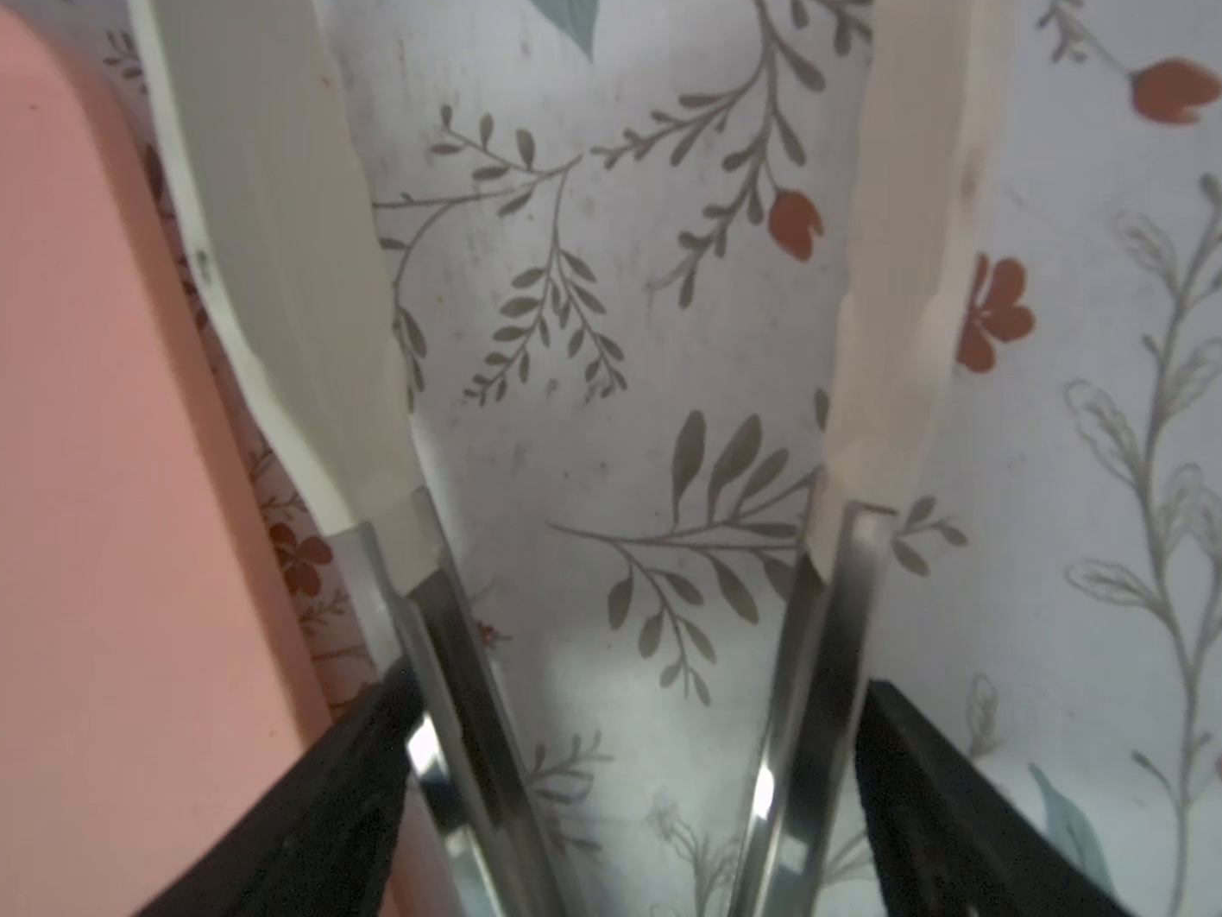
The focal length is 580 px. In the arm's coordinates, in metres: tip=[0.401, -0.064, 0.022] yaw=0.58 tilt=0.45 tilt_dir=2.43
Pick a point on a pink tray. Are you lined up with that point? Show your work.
Pink tray: pixel (68, 698)
Going straight down, the gripper lands at: (636, 685)
Error right in the picture ≈ -0.113 m
Error up in the picture ≈ -0.008 m
Picture right, in the arm's axes = (cos(yaw), sin(yaw)) = (cos(0.58), sin(0.58)) = (0.836, 0.548)
Picture up, in the arm's axes = (-sin(yaw), cos(yaw)) = (-0.548, 0.836)
Move = error right * picture right + error up * picture up = -0.113 * (0.836, 0.548) + (-0.008) * (-0.548, 0.836) = (-0.090, -0.069) m
New position = tip + move = (0.401, -0.064) + (-0.090, -0.069) = (0.311, -0.133) m
Length of the move = sqrt((-0.090)^2 + (-0.069)^2) = 0.113 m
Lined up (within 0.02 m)? 0.113 >= 0.02, so no
